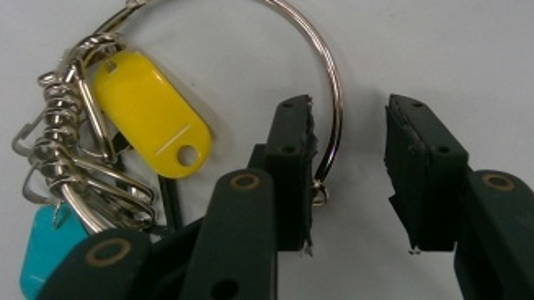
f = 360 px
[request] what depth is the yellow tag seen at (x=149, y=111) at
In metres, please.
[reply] Estimated at 0.11 m.
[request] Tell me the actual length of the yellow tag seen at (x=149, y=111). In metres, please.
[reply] It's about 0.05 m long.
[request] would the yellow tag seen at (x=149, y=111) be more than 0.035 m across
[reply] no
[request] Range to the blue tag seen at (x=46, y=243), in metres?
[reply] Maybe 0.13 m.
